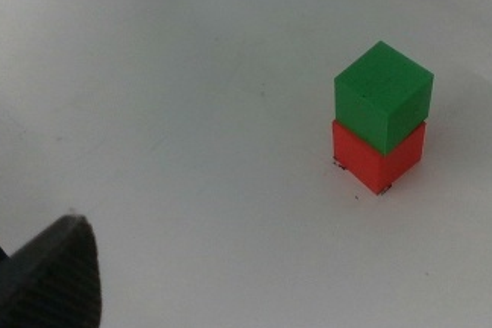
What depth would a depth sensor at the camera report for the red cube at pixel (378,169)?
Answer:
50.5 centimeters
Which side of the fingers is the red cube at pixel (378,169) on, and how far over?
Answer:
right by 7.3 centimeters
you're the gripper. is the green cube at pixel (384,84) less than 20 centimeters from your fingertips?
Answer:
nope
